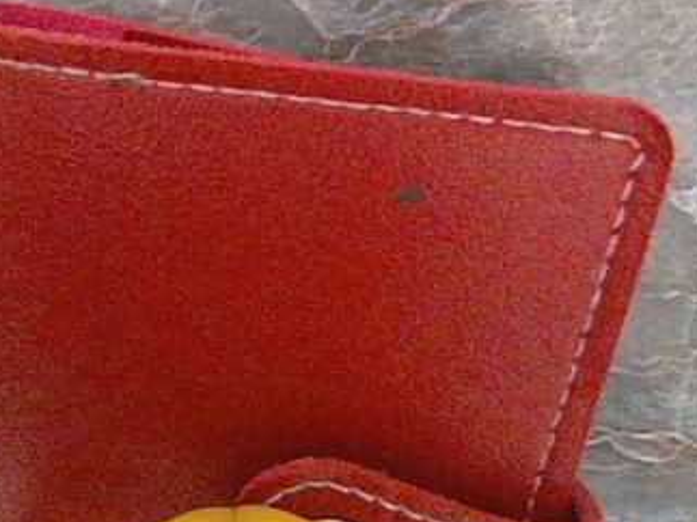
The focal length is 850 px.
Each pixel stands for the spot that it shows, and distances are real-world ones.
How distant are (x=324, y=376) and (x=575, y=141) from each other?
36 millimetres

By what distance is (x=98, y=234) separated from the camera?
0.087m

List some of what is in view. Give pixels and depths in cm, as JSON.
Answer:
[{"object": "card holder", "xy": [268, 279], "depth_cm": 8.9}]

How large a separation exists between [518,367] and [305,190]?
0.030 metres

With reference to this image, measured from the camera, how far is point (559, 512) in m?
0.099

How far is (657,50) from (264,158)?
0.046 meters

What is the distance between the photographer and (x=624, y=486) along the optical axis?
0.117 m

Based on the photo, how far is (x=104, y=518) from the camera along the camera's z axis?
102mm

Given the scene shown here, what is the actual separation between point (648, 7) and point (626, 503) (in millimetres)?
64

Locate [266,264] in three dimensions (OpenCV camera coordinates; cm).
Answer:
(-0.9, 0.0, 8.9)

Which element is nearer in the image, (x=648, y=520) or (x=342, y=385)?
(x=342, y=385)

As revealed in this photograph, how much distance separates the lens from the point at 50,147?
0.083 metres

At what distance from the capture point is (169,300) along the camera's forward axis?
0.296 ft

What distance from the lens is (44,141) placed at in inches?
3.27

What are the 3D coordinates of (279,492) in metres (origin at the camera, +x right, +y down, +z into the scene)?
(-0.008, 0.025, 0.092)

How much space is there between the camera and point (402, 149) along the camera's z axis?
0.278 ft

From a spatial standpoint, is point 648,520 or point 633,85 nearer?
point 633,85

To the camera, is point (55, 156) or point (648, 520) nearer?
point (55, 156)
